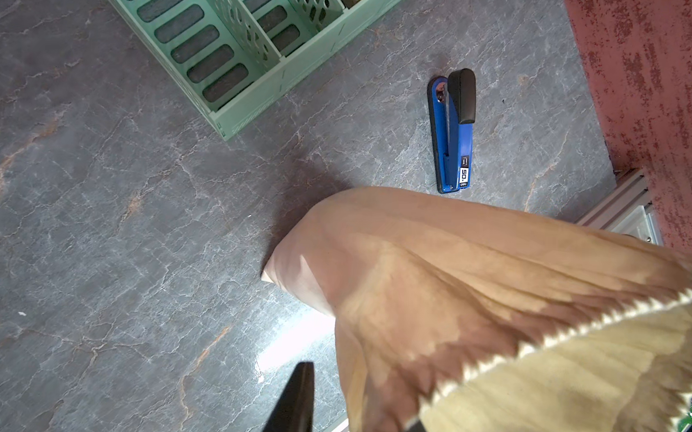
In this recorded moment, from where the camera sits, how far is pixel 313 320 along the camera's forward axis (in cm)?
36.6

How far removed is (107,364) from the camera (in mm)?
298

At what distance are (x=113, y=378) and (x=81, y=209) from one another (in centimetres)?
17.6

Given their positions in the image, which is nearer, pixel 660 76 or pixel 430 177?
pixel 430 177

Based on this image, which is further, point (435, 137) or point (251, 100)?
point (435, 137)

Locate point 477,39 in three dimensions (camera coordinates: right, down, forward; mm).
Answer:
(202, -255, 430)

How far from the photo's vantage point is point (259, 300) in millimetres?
345

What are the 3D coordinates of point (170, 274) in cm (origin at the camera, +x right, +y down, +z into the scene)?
(-20.1, 6.3, 31.3)

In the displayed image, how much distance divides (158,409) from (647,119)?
2.899 ft

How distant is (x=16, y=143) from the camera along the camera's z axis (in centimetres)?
26.7

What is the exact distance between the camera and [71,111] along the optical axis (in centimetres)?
28.0

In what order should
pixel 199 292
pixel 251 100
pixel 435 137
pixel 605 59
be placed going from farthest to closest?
pixel 605 59 > pixel 435 137 > pixel 199 292 > pixel 251 100

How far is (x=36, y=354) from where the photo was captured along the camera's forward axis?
0.279 metres

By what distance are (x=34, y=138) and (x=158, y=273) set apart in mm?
169

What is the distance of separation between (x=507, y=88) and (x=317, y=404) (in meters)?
0.532

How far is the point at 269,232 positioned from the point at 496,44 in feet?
1.452

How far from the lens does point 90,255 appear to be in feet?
0.950

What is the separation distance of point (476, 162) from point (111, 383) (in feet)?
1.789

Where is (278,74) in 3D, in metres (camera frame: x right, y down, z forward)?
(-0.066, -0.129, 0.270)

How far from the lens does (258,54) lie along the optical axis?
297 mm

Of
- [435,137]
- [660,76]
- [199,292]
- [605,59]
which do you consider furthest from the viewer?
[605,59]

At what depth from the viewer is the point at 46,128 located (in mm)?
274
